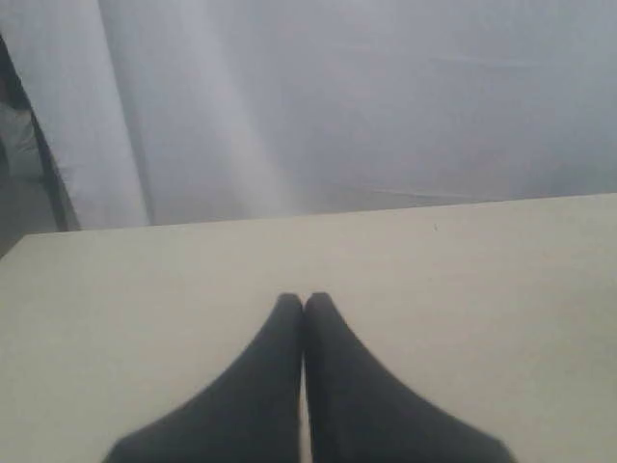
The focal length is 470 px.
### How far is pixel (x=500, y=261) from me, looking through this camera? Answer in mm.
572 mm

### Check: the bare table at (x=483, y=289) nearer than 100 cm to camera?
Yes

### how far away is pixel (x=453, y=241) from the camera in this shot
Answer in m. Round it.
0.63 m

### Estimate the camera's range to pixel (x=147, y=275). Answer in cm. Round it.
58 cm

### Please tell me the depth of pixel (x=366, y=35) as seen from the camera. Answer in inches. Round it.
32 in

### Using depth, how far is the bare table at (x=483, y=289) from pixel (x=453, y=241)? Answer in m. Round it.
0.11 m

